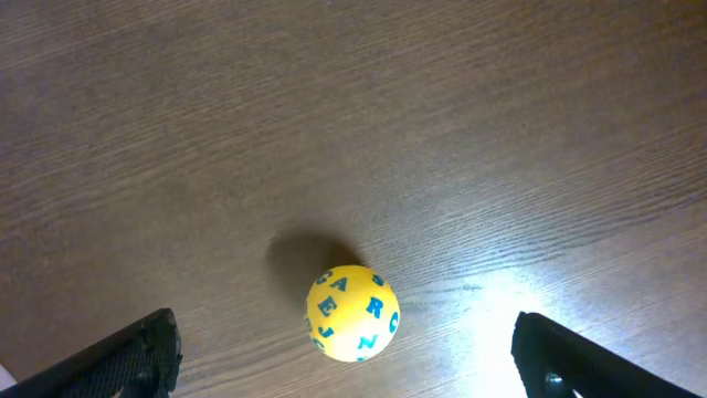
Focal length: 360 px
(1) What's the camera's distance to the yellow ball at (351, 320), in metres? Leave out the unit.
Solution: 0.225
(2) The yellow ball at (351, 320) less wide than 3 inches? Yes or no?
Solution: Yes
